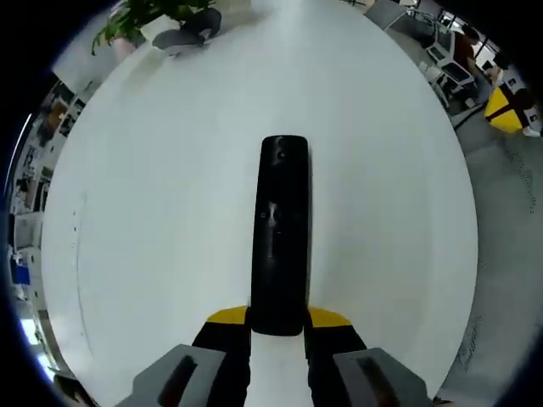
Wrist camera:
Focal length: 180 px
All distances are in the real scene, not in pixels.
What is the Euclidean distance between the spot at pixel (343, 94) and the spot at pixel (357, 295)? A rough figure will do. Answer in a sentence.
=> A string stretched from the spot at pixel (343, 94) to the spot at pixel (357, 295) would measure 8 inches.
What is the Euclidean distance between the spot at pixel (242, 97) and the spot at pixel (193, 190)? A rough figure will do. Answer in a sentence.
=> A string stretched from the spot at pixel (242, 97) to the spot at pixel (193, 190) would measure 5 inches.
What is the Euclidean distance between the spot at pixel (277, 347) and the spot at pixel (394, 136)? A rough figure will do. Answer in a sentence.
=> A string stretched from the spot at pixel (277, 347) to the spot at pixel (394, 136) would measure 9 inches.
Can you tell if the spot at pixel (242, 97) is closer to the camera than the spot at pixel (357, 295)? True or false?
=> False.
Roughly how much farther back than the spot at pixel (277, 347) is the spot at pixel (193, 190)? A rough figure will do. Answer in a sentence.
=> The depth gap between the spot at pixel (277, 347) and the farther spot at pixel (193, 190) is 1 inch.
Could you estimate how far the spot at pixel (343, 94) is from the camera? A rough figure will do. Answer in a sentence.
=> The distance between the lens and the spot at pixel (343, 94) is 6 inches.
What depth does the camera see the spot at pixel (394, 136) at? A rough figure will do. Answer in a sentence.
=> The distance between the lens and the spot at pixel (394, 136) is 6 inches.
